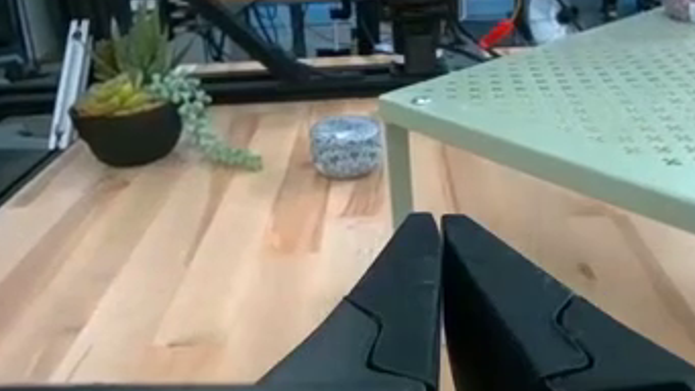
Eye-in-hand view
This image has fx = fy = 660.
How far is the spot at pixel [331, 351] from me, looking through this camera? In centimetres, please. A rough figure will do. Say it as you would aloud.
Answer:
Seven centimetres
closer to camera: the spot at pixel [549, 117] or the spot at pixel [109, 143]?
Answer:
The spot at pixel [549, 117]
Has the spot at pixel [162, 163] got more than 100 centimetres of space between it and the camera?
Answer:
No
Out of the spot at pixel [235, 361] and the spot at pixel [29, 117], which is closer in?
Answer:
The spot at pixel [235, 361]
Estimate, in the real 3D scene, the distance from the spot at pixel [331, 351] to the spot at pixel [115, 241]. In centimetres, please. A rough figure will do. Say it as you would aloud.
Answer:
Forty-seven centimetres
Say the depth of the spot at pixel [115, 241]. In centimetres, please. A rough figure will do. Say it as you would aloud.
Answer:
Fifty centimetres
